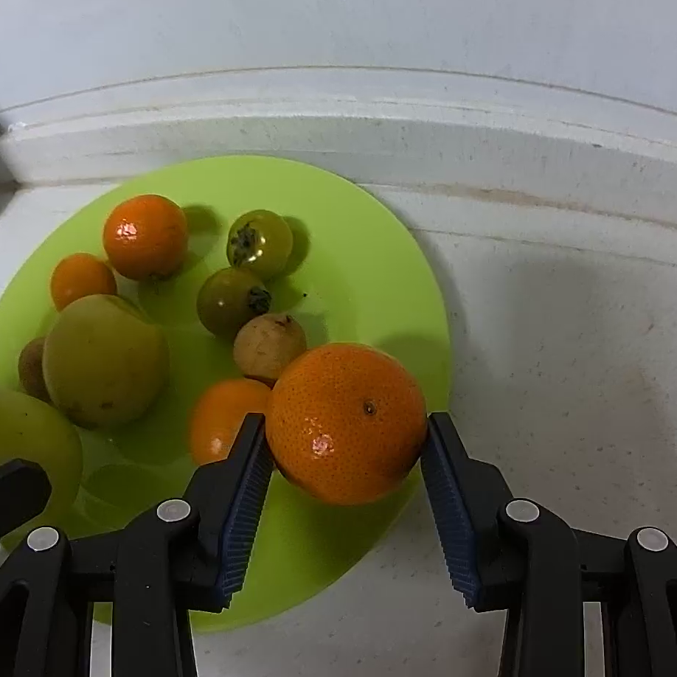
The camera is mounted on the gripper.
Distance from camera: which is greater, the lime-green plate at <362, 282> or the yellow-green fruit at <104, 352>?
the lime-green plate
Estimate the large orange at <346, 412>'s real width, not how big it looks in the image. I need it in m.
0.040 meters
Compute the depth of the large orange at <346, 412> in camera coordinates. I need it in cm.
10.2 centimeters
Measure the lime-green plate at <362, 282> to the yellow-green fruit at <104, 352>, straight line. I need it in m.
0.103 meters
